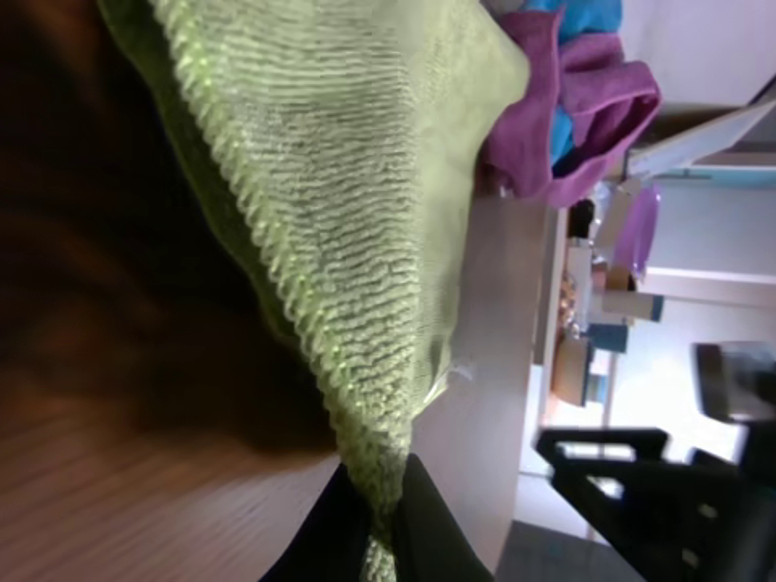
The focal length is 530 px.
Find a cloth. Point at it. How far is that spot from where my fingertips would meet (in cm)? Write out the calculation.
Where the fingertips would meet: at (370, 477), depth ≈ 9.5 cm
Cloth: at (603, 88), depth ≈ 39.2 cm
Forward = object depth - fingertip depth = 39.2 - 9.5 = 29.7 cm
Right of the fingertips ≈ 17.2 cm
Down from the fingertips ≈ -18.7 cm
Total distance = √(forward² + right² + down²) = √(29.7² + 17.2² + (-18.7)²) = 39.1 cm
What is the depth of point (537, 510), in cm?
338.1
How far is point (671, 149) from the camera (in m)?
1.397
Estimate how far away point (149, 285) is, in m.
0.118
